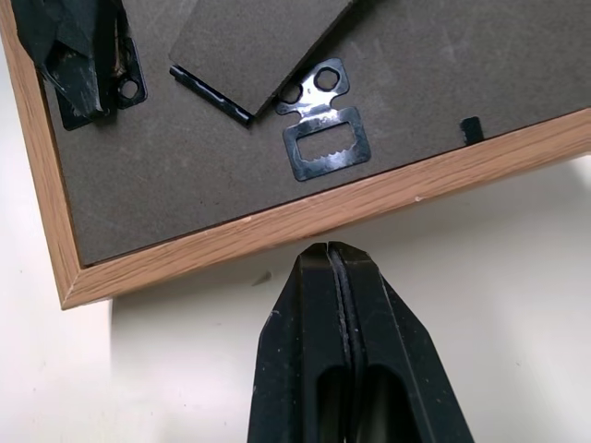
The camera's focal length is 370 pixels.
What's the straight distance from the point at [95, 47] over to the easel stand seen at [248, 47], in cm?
4.4cm.
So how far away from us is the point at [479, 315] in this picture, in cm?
12.4cm.
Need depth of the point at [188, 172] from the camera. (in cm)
11.2cm.
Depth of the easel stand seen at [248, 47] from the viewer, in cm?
10.6cm.
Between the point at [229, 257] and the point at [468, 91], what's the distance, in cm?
8.1cm.
